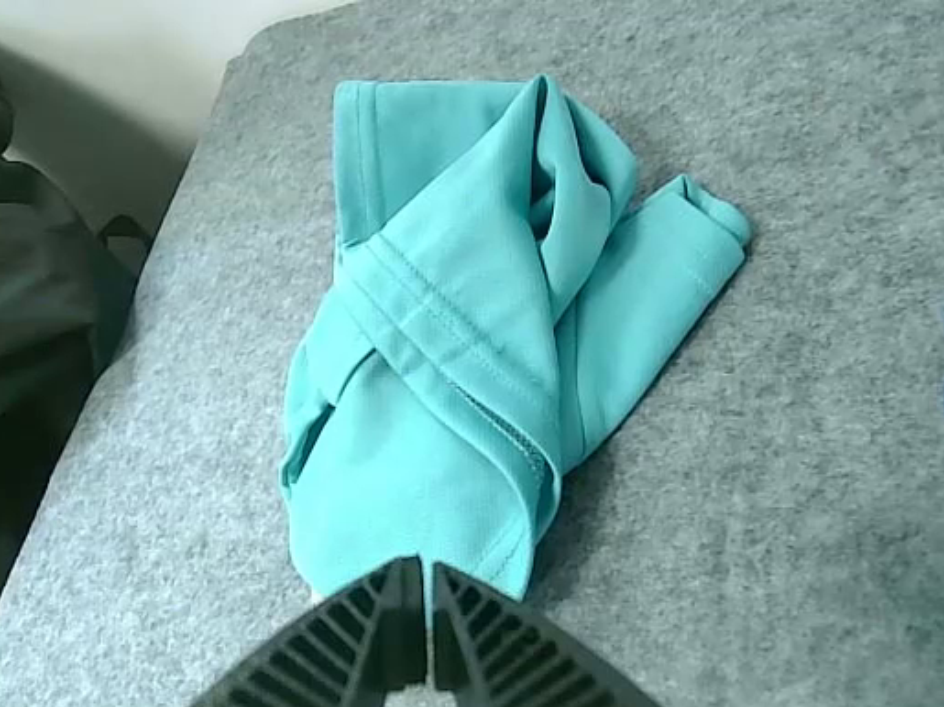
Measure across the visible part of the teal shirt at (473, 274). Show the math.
Actual size ≈ 18.4 cm
Edges: (290, 553), (585, 106)
Apparent size = √((585 - 290)² + (553 - 106)²) = 536 px
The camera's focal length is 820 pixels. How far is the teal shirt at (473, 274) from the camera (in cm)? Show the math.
Depth = focal length × actual size / apparent size = 820 × 18.4 / 536 = 28.1 cm
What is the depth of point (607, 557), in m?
0.248
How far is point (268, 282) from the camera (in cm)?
42.4
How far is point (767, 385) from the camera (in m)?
0.244
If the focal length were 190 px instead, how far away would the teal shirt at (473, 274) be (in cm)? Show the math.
Depth = focal length × actual size / apparent size = 190 × 18.4 / 536 = 6.5 cm
